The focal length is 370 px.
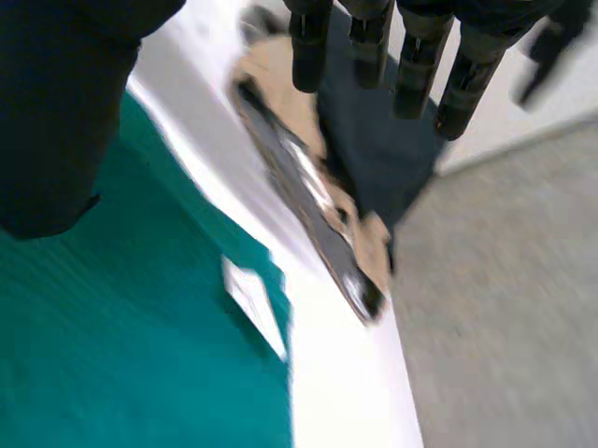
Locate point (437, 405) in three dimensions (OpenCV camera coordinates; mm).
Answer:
(225, 292, 578)

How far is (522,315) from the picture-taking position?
1.943 ft

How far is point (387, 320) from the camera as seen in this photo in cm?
62.8

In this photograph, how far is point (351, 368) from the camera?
38.5cm

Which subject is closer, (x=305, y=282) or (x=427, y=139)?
(x=305, y=282)

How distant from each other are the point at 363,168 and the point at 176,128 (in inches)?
10.96

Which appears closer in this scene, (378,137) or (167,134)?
(167,134)

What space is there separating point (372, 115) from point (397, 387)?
38.5 centimetres

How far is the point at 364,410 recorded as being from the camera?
0.38 m

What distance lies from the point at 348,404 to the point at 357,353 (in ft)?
0.25

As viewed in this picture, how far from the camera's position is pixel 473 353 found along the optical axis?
0.60 m

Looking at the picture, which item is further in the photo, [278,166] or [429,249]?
[429,249]

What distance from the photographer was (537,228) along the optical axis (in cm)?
66.5

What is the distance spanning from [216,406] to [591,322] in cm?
59.5

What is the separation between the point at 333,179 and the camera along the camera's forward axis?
1.589 feet

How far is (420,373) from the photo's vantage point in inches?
24.39

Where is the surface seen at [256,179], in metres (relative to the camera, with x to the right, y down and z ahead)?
(-0.036, -0.038, 0.342)

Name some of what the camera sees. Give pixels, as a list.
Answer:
- white label (253, 302)
- green cloth (113, 355)
